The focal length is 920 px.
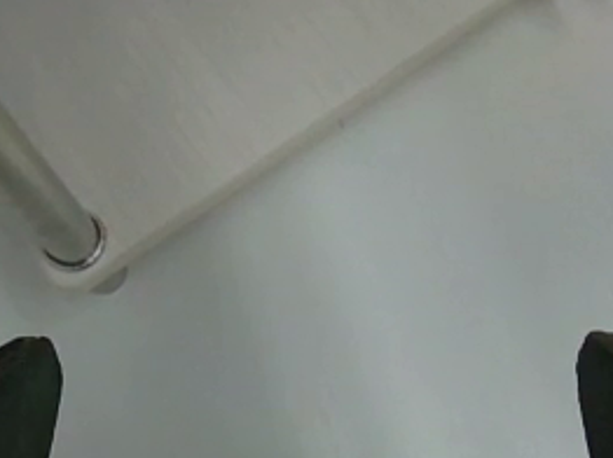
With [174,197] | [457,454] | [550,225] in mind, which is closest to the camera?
[174,197]

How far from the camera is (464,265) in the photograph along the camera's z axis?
0.484m

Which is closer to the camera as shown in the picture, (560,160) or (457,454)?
(457,454)

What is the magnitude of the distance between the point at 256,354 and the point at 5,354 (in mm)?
341

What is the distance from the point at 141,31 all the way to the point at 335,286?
0.532 feet

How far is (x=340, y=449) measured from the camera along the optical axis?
0.458 m

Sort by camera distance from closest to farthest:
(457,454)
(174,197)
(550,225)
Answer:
(174,197), (457,454), (550,225)

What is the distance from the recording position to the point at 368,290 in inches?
18.91

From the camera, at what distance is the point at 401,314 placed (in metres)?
0.477

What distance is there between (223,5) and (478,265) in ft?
0.615

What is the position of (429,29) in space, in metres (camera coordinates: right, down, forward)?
(0.061, -0.099, 0.453)

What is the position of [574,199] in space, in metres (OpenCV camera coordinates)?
(0.145, -0.016, 0.494)

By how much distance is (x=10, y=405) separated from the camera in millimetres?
128

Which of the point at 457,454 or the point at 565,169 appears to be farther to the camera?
the point at 565,169

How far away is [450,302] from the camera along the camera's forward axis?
47.9 centimetres

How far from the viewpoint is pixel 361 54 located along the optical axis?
0.449 m

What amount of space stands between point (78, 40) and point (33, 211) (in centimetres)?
13.4

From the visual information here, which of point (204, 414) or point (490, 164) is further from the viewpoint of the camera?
point (490, 164)

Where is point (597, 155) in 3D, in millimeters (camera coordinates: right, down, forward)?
(160, -40, 501)

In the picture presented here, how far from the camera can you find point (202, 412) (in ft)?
1.518

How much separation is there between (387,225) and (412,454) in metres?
0.120

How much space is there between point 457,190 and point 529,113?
0.203ft

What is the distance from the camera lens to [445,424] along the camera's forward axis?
0.462 metres
